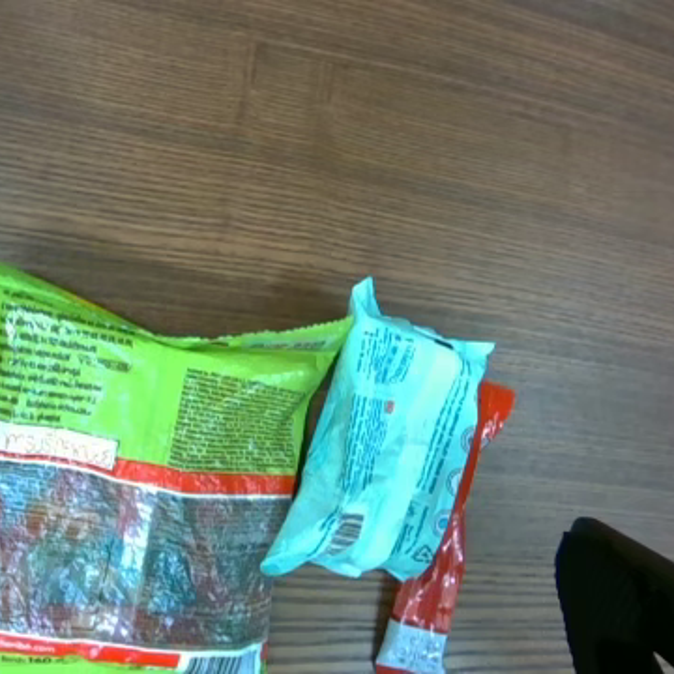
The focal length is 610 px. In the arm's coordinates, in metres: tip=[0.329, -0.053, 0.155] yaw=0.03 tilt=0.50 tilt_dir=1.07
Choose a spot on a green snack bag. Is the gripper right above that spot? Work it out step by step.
Green snack bag: at (137, 439)
Where the gripper would land: (158, 414)
Gap right in the picture ≈ -0.007 m
Gap up in the picture ≈ -0.010 m
Picture right, in the arm's axes = (cos(yaw), sin(yaw)) = (cos(0.03), sin(0.03)) = (1.000, 0.030)
Picture up, in the arm's axes = (-sin(yaw), cos(yaw)) = (-0.030, 1.000)
Move = gap right × picture right + gap up × picture up = -0.007 × (1.000, 0.030) + (-0.010) × (-0.030, 1.000) = (-0.007, -0.010) m
Target = tip + move = (0.329, -0.053) + (-0.007, -0.010) = (0.322, -0.063) m
Length of the move = √((-0.007)² + (-0.010)²) = 0.012 m
Lined up (within 0.02 m)? 0.012 < 0.02, so yes
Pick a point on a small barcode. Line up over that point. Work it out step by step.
Small barcode: at (345, 534)
Where the gripper would land: (158, 414)
Gap right in the picture ≈ 0.075 m
Gap up in the picture ≈ -0.050 m
Picture right, in the arm's axes = (cos(yaw), sin(yaw)) = (cos(0.03), sin(0.03)) = (1.000, 0.030)
Picture up, in the arm's axes = (-sin(yaw), cos(yaw)) = (-0.030, 1.000)
Move = gap right × picture right + gap up × picture up = 0.075 × (1.000, 0.030) + (-0.050) × (-0.030, 1.000) = (0.076, -0.048) m
Target = tip + move = (0.329, -0.053) + (0.076, -0.048) = (0.405, -0.101) m
Length of the move = √(0.076² + (-0.048)²) = 0.090 m
Lined up already (within 0.02 m)? 0.090 ≥ 0.02, so no
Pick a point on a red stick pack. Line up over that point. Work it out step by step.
Red stick pack: at (425, 605)
Where the gripper would land: (158, 414)
Gap right in the picture ≈ 0.126 m
Gap up in the picture ≈ -0.097 m
Picture right, in the arm's axes = (cos(yaw), sin(yaw)) = (cos(0.03), sin(0.03)) = (1.000, 0.030)
Picture up, in the arm's axes = (-sin(yaw), cos(yaw)) = (-0.030, 1.000)
Move = gap right × picture right + gap up × picture up = 0.126 × (1.000, 0.030) + (-0.097) × (-0.030, 1.000) = (0.129, -0.093) m
Target = tip + move = (0.329, -0.053) + (0.129, -0.093) = (0.458, -0.146) m
Length of the move = √(0.129² + (-0.093)²) = 0.159 m
Lined up already (within 0.02 m)? 0.159 ≥ 0.02, so no
